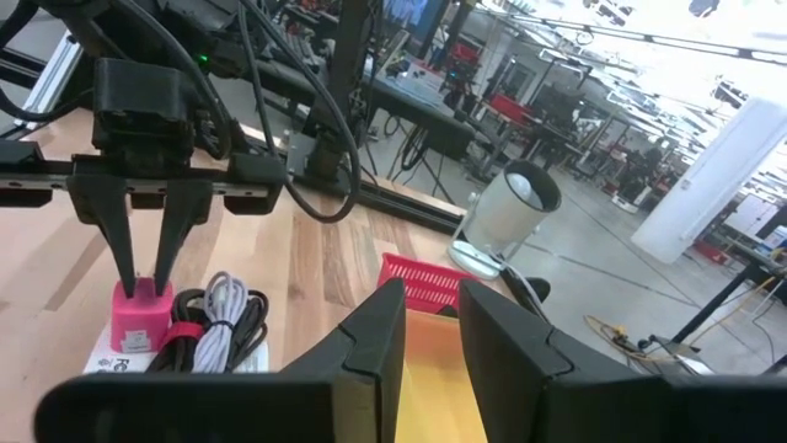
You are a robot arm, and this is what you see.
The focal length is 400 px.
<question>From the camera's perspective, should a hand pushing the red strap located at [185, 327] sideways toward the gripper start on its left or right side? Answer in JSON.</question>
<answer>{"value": "left"}</answer>
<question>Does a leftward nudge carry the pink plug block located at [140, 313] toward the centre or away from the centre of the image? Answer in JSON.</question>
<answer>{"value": "away from the centre"}</answer>
